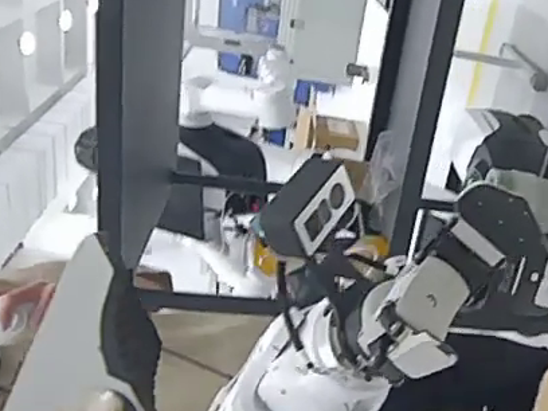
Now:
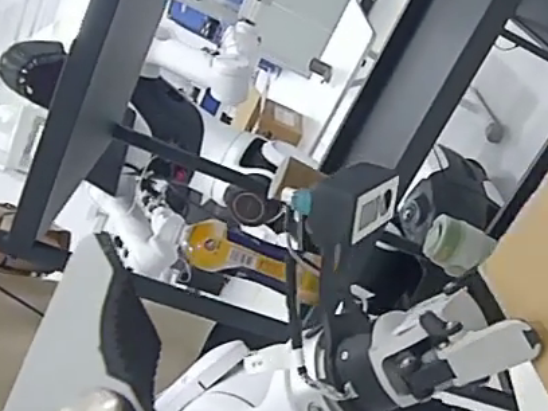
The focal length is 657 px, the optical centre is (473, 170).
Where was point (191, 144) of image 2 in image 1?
[257, 174]
